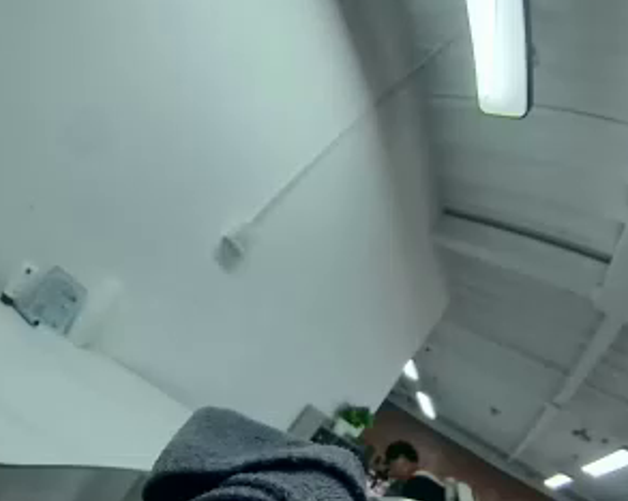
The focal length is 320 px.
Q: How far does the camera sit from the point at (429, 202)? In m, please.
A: 2.036
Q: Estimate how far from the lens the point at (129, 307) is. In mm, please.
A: 931
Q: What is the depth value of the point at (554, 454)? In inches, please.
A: 125.7
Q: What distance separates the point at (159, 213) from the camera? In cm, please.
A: 95.0
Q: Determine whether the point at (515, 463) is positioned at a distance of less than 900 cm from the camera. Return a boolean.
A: True
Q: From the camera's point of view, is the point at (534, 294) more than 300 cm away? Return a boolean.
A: False
